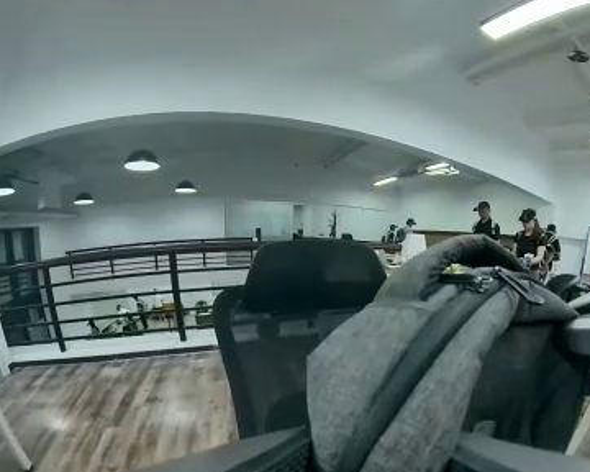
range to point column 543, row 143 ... 3.29 m
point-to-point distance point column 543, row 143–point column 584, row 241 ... 2.07 m
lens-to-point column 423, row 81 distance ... 2.73 m
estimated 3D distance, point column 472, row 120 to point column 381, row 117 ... 1.55 m
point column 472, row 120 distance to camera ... 2.91 m
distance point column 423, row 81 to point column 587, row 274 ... 4.31 m
